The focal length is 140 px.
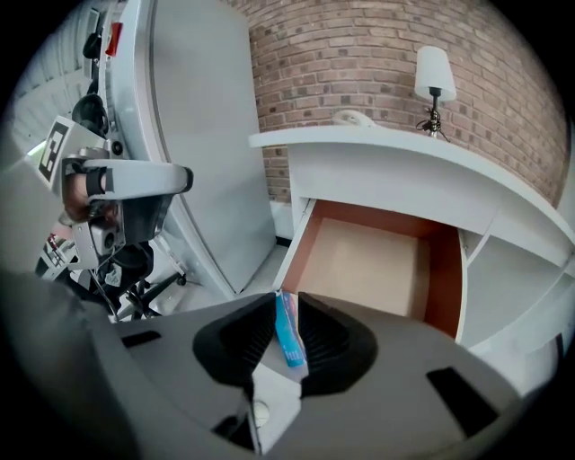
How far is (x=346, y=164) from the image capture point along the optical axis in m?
0.143

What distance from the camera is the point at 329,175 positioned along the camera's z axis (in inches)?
6.35

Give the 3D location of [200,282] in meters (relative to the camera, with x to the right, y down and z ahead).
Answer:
(-0.551, 0.353, 0.749)

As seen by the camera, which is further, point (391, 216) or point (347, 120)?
point (347, 120)

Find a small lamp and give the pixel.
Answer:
(433,75)

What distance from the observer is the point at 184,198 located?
1.180 ft

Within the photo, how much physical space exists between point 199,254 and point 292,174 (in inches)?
18.24

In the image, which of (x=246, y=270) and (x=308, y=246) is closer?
(x=308, y=246)

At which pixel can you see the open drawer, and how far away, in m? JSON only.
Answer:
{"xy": [368, 260], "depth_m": 0.259}

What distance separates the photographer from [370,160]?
4.99 inches

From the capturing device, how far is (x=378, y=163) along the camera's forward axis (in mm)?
124

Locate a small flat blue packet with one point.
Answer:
[287,329]

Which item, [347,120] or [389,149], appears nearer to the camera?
[389,149]

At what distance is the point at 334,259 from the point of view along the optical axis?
28.1cm

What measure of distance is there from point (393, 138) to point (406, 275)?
0.276 metres

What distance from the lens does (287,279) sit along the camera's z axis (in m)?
0.209

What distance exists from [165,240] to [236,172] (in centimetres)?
59.7

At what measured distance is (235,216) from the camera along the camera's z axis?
1.976 feet

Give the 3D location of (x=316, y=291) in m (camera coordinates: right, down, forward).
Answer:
(0.059, 0.128, 0.253)

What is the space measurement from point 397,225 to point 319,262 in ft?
0.655
